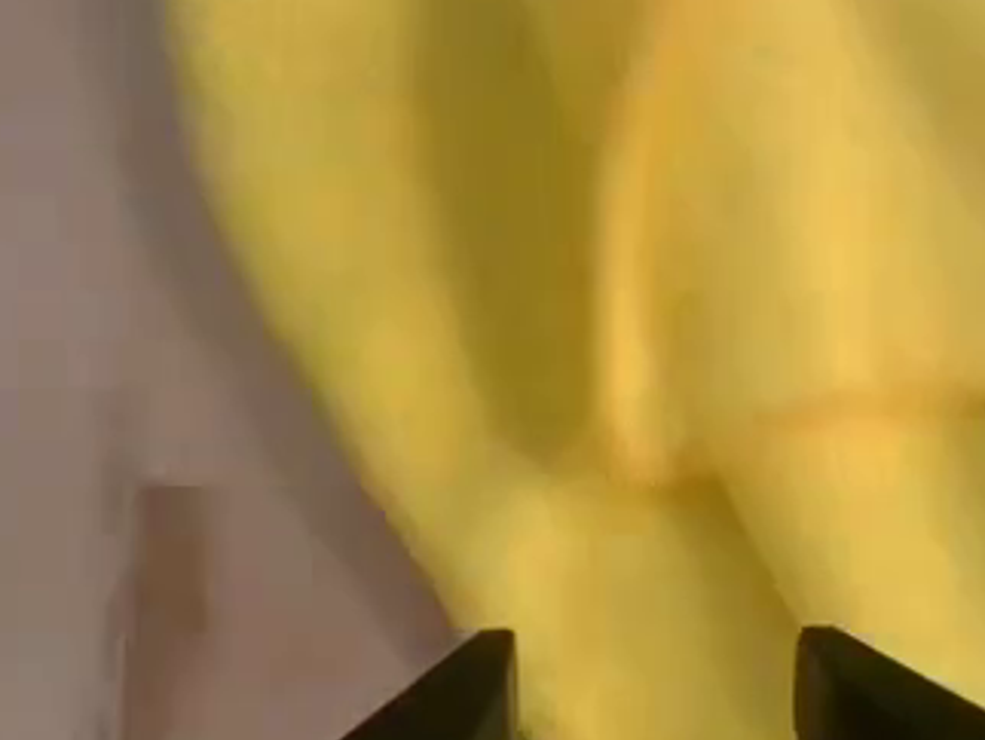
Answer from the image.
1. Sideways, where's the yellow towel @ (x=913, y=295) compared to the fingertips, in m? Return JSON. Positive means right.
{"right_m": 0.051}
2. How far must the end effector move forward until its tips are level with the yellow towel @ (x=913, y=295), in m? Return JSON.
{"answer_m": 0.084}
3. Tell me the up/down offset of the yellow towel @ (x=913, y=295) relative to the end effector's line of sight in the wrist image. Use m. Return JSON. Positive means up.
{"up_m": 0.028}
